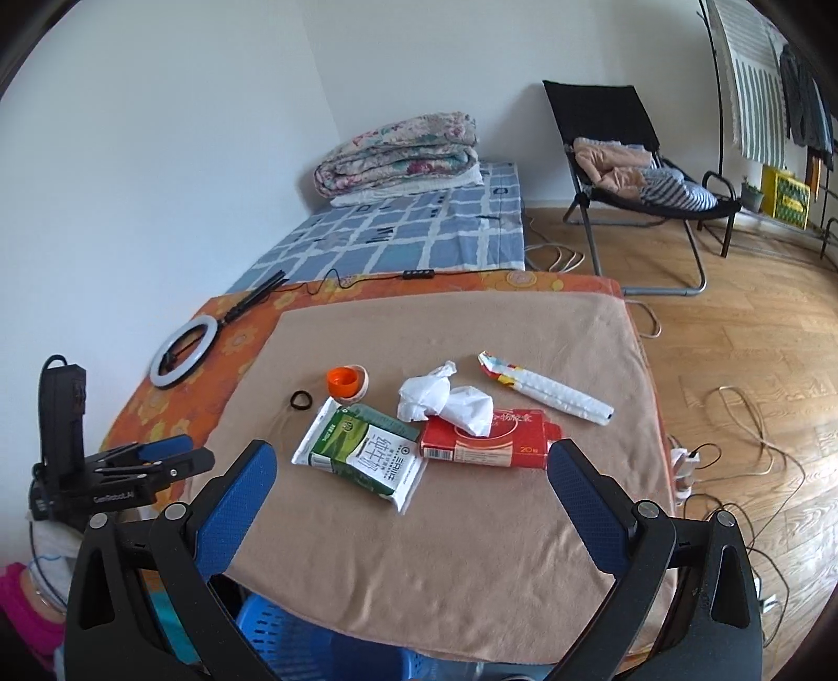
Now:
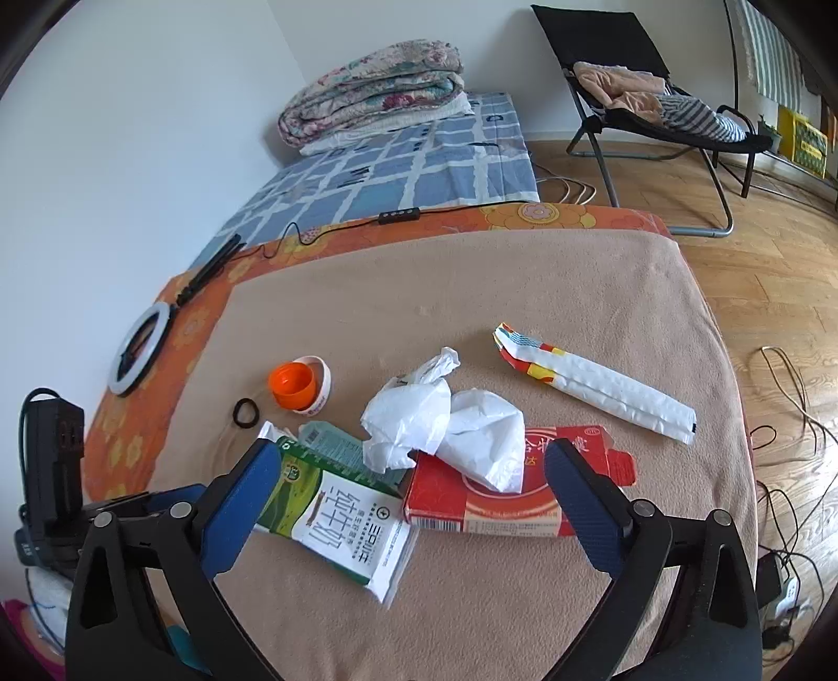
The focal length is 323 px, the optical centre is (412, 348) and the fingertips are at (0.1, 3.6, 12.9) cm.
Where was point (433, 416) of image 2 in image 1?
[440, 392]
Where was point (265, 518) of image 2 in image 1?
[327, 452]
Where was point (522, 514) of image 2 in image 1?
[489, 448]
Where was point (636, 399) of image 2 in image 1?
[568, 398]
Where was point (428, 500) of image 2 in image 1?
[434, 438]
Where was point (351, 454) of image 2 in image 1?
[385, 420]
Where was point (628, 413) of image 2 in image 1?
[562, 405]
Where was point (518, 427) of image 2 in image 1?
[488, 404]
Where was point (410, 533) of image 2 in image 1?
[422, 462]
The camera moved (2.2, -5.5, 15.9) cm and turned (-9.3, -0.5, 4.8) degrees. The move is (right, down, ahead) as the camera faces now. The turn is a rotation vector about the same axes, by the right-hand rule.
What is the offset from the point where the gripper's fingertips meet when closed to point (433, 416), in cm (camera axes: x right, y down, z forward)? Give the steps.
Match in image 1: (440, 392)
Lens distortion: small
With the camera's turn undone = (440, 392) rotated by (9.3, 0.5, -4.8) degrees = (444, 337)
Parallax in y = 337 - 416 = -79 px
Pixels from centre = 337 - 348 = -11 px
Depth = (focal length · move down - pixels from centre · move ahead) / parallax = (323 · (-5.5) - (-11) · 15.9) / (-79) = (-1776.5 - (-174.9)) / (-79) = -1601.6 / (-79) = 20.3 cm
Right of the camera = (x - centre x) · depth / focal length = (433 - 412) · 20.3 / 323 = 1.3 cm
Down from the camera = (y - centre y) · depth / focal length = (416 - 348) · 20.3 / 323 = 4.3 cm
Offset = (right, down, depth) - fingertips = (1.3, 4.3, 20.3) - (0.1, 3.6, 12.9) = (1.2, 0.7, 7.4) cm
Between the fingers? no
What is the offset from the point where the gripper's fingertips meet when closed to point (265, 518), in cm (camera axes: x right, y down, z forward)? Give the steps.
Match in image 1: (327, 452)
Lens distortion: too large to triangulate
Depth by eye ≈ 19.0 cm
Right of the camera ≈ -10.5 cm
Down from the camera ≈ 12.1 cm
Offset = (right, down, depth) - fingertips = (-10.5, 12.1, 19.0) - (0.1, 3.6, 12.9) = (-10.6, 8.5, 6.1) cm
Between the fingers? no
